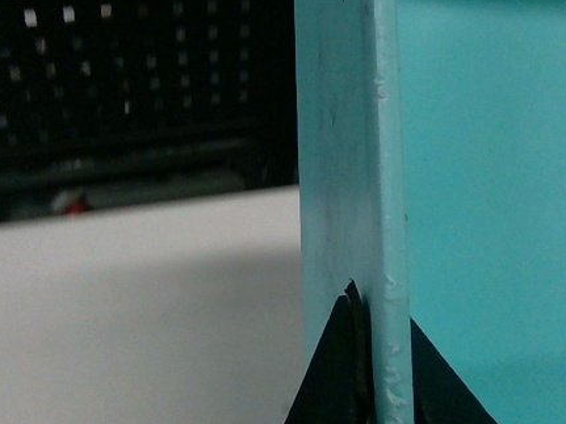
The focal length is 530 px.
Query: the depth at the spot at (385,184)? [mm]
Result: 67 millimeters
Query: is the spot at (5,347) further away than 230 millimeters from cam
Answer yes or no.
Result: yes
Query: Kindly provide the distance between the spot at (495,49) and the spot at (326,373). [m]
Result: 0.160 meters
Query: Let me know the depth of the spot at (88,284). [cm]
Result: 39.9 centimeters
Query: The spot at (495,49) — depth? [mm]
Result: 189 millimeters
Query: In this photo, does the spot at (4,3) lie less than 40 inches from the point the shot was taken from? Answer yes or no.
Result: yes
